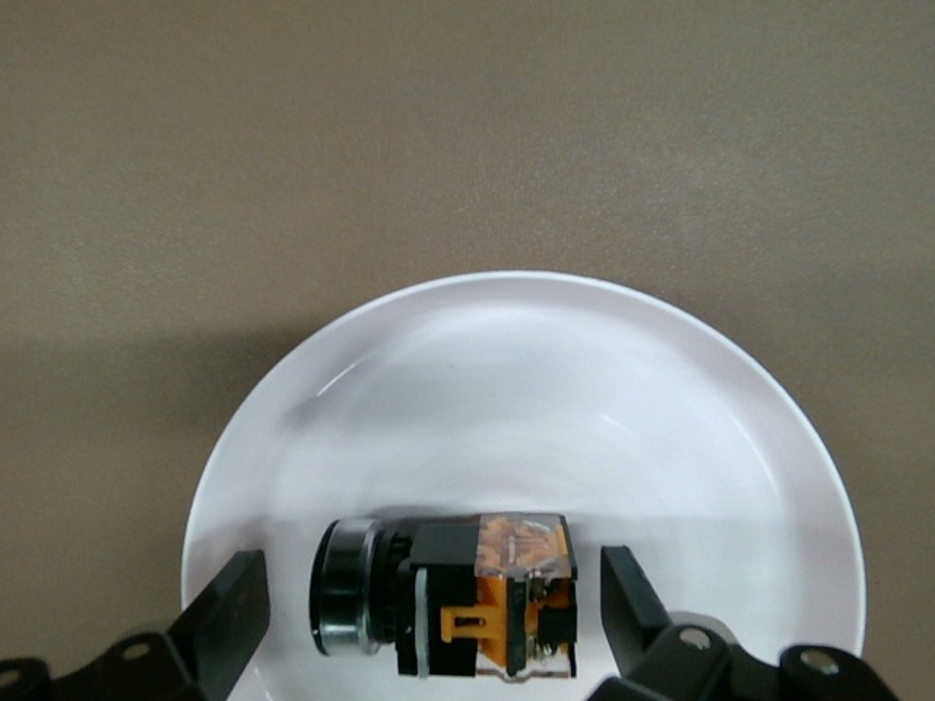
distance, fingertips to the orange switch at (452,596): 28 millimetres
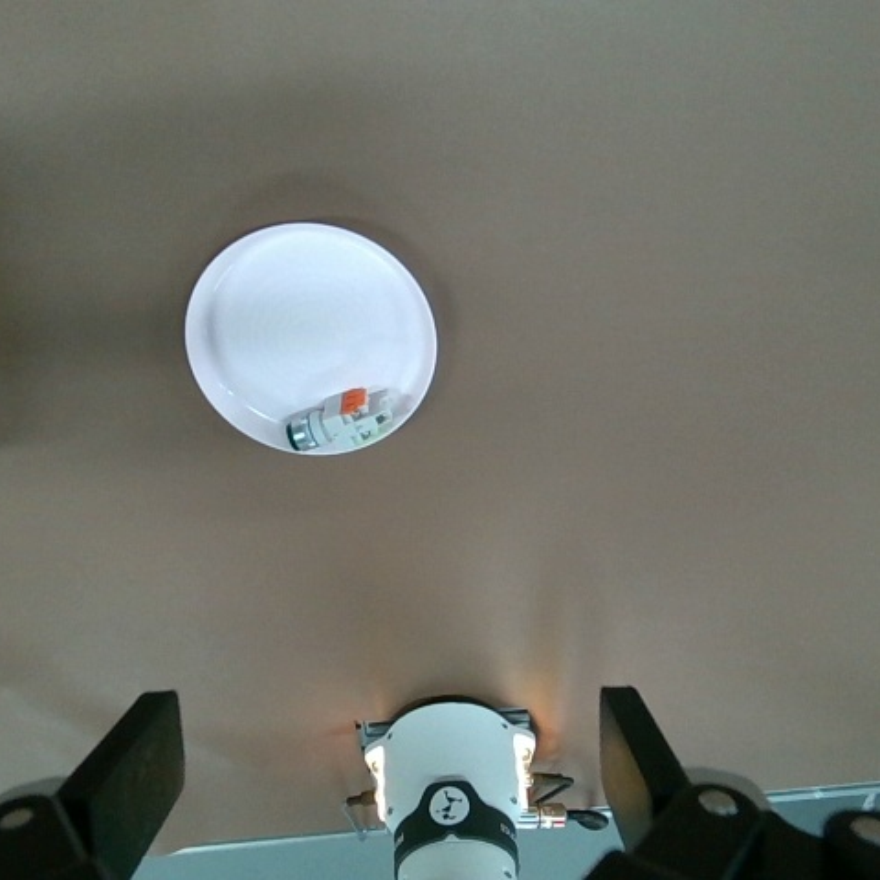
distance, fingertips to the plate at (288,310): 404 millimetres
